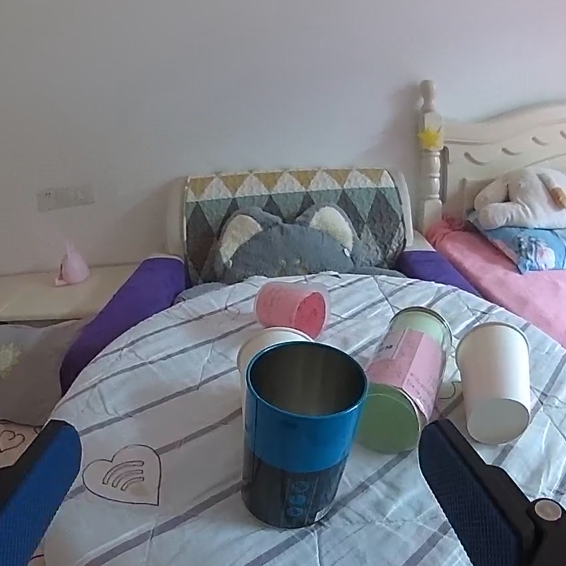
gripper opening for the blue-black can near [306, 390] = 57 millimetres
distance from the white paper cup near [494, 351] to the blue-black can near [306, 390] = 169 millimetres
